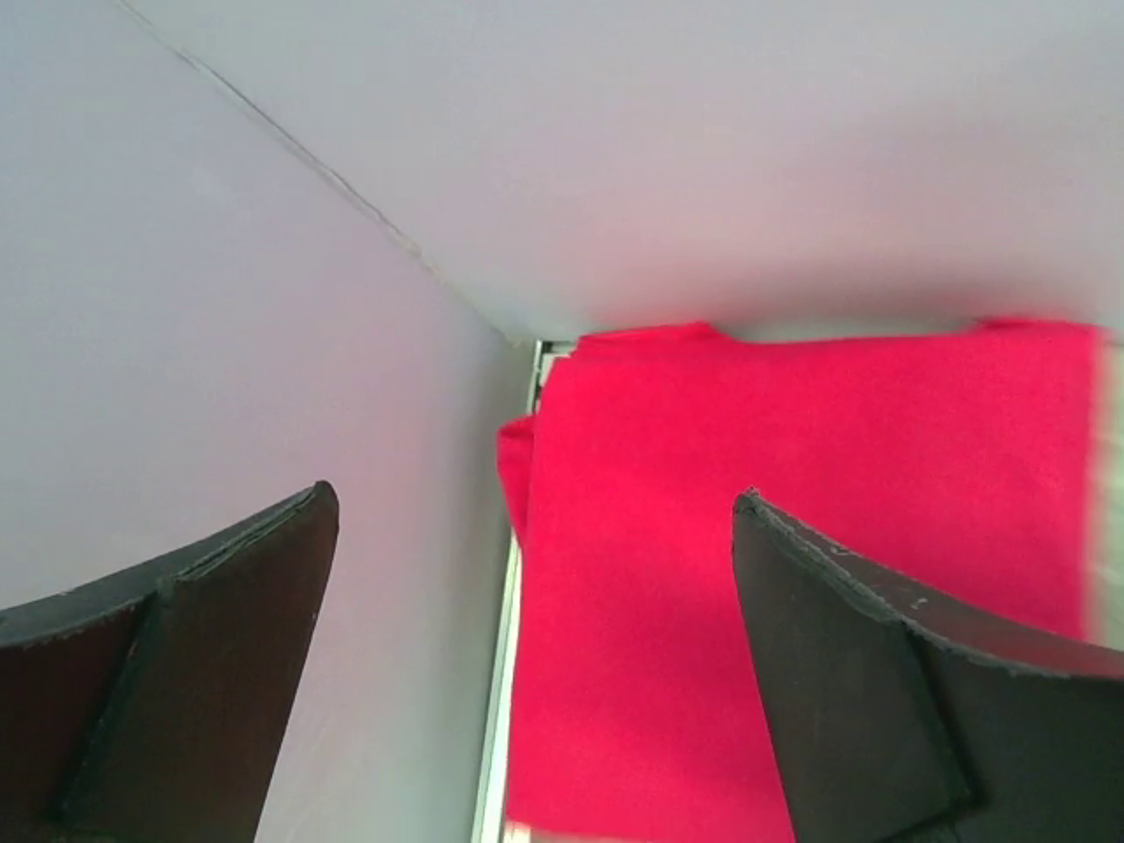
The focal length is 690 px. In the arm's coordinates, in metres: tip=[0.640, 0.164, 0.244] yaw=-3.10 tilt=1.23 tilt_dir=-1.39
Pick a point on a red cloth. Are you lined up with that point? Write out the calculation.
Red cloth: at (935, 452)
Going straight down, the gripper lands at: (699, 588)
Error right in the picture: about 0.108 m
Error up in the picture: about 0.057 m
Picture right, in the arm's axes = (cos(yaw), sin(yaw)) = (cos(-3.10), sin(-3.10)) = (-0.999, -0.042)
Picture up, in the arm's axes = (-sin(yaw), cos(yaw)) = (0.042, -0.999)
Move = error right * picture right + error up * picture up = 0.108 * (-0.999, -0.042) + 0.057 * (0.042, -0.999) = (-0.105, -0.061) m
Goal = tip + move = (0.640, 0.164) + (-0.105, -0.061) = (0.535, 0.103) m
Distance to move = sqrt((-0.105)^2 + (-0.061)^2) = 0.121 m
Lined up (within 0.02 m)? 0.121 >= 0.02, so no
